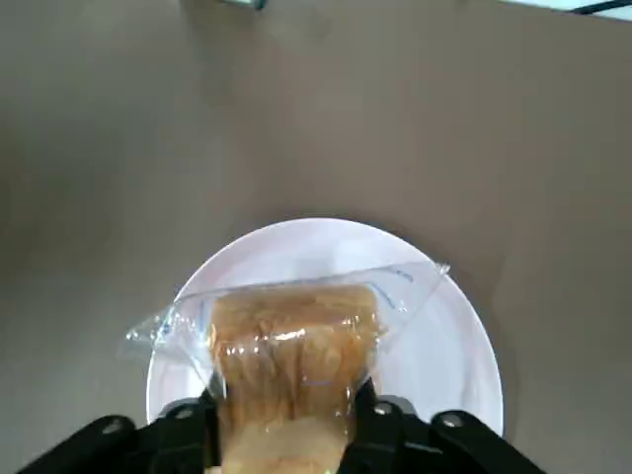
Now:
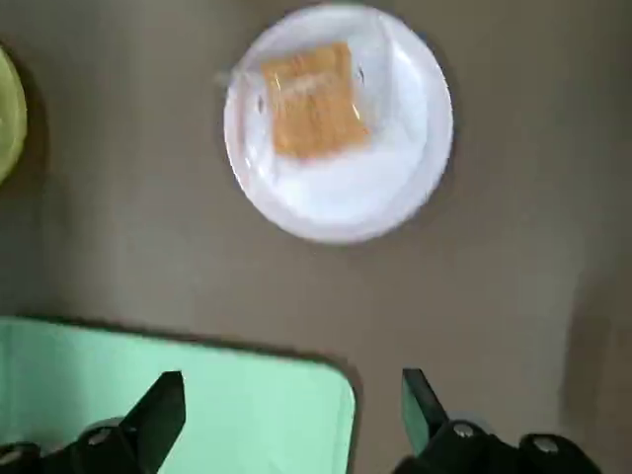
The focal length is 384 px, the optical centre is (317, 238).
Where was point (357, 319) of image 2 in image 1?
out of view
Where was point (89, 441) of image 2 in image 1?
on the gripper
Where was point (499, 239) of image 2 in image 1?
out of view
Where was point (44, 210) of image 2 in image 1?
out of view
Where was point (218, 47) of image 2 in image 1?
[200, 229]
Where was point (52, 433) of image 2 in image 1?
out of view
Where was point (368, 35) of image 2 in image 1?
[401, 283]
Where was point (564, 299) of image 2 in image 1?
out of view
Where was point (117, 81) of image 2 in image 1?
[63, 226]
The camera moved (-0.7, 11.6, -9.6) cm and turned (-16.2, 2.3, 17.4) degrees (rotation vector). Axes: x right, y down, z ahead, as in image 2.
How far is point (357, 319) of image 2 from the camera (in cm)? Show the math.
In image 1: out of view, so can't triangulate
Depth by eye ≈ 35.0 cm
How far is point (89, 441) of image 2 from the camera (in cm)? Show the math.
In image 1: it moves with the camera, so can't triangulate
Depth by eye ≈ 9.5 cm
